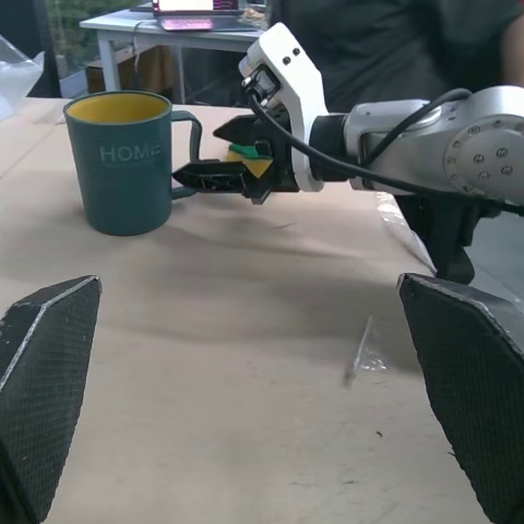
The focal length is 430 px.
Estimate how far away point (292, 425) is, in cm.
21.6
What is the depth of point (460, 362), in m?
0.075
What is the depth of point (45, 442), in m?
0.070
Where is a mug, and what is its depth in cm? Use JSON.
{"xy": [118, 130], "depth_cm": 29.4}
